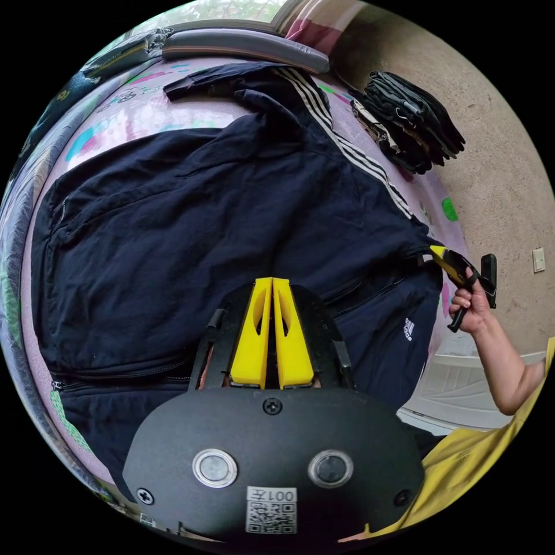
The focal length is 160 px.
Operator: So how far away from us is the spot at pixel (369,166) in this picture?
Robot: It's about 10.6 in away.
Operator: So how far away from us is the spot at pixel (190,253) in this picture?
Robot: It's about 5.6 in away.
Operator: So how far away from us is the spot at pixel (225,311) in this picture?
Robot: It's about 3.6 in away.
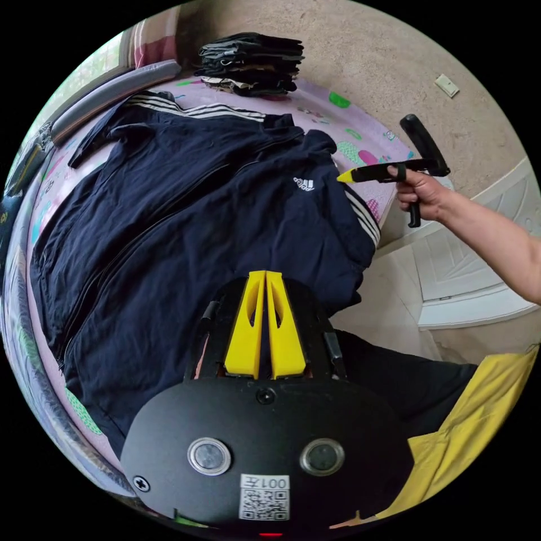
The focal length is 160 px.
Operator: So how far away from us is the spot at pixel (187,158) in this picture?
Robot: It's about 9.1 in away.
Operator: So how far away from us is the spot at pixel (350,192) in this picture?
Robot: It's about 11.3 in away.
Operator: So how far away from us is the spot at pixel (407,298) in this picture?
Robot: It's about 52.9 in away.
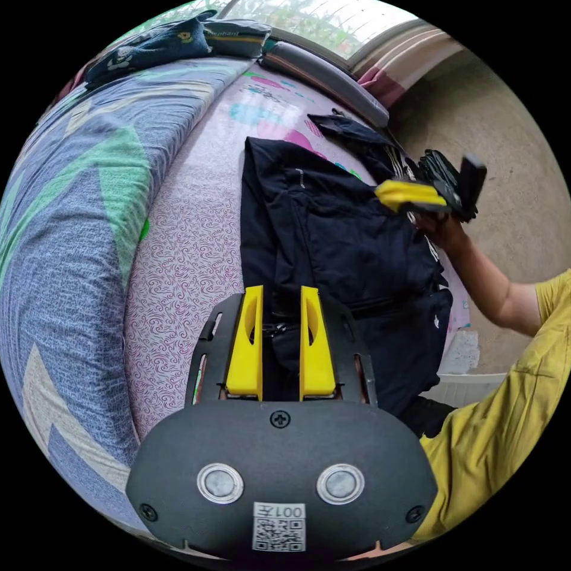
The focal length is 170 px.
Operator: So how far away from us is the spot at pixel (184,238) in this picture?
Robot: It's about 6.7 in away.
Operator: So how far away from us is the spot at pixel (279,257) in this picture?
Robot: It's about 7.8 in away.
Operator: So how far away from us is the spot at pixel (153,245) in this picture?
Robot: It's about 5.9 in away.
